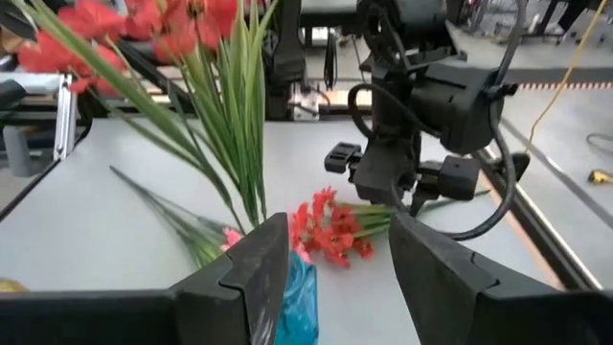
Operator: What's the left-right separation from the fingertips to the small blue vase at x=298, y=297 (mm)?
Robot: 20mm to the left
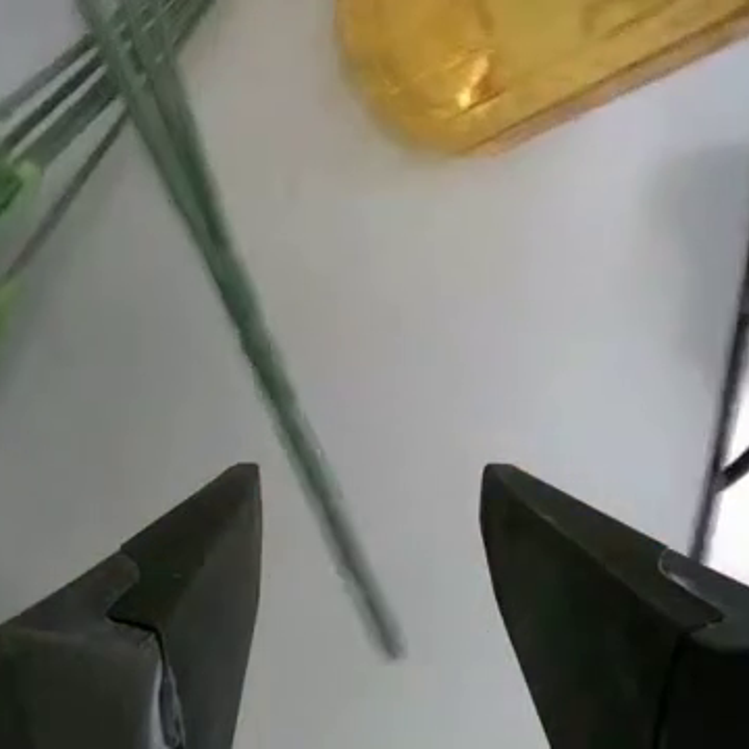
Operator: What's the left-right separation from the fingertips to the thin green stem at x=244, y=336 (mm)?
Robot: 26mm to the left
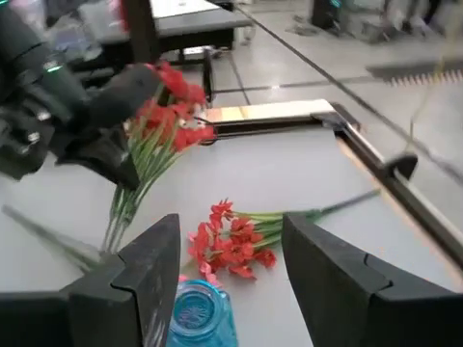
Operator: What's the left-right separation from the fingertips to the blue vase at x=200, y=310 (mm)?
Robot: 12mm to the left
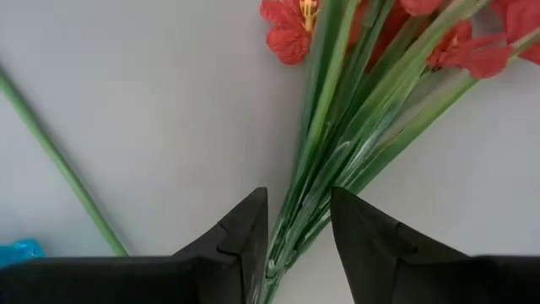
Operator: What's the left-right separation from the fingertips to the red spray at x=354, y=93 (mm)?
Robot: 21mm to the right
